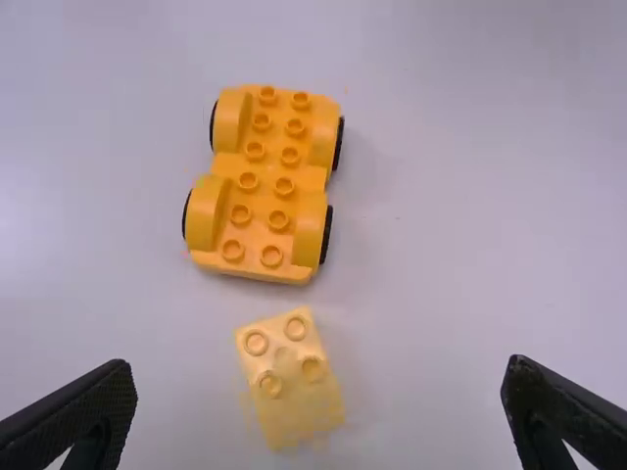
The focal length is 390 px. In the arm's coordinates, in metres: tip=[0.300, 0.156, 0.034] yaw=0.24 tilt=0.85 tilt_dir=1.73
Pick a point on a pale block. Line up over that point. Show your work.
Pale block: at (287, 378)
Spot straight below the gripper: (304, 387)
Gap right in the image ≈ -0.008 m
Gap up in the image ≈ 0.003 m
Image right, in the arm's axes = (cos(yaw), sin(yaw)) = (cos(0.24), sin(0.24)) = (0.971, 0.238)
Image up, in the arm's axes = (-sin(yaw), cos(yaw)) = (-0.238, 0.971)
Move = gap right × image right + gap up × image up = -0.008 × (0.971, 0.238) + 0.003 × (-0.238, 0.971) = (-0.008, 0.001) m
Goal = tip + move = (0.300, 0.156) + (-0.008, 0.001) = (0.292, 0.157) m
Distance to move = √((-0.008)² + 0.001²) = 0.008 m
Lined up before the move (within 0.02 m)? 0.008 < 0.02, so yes
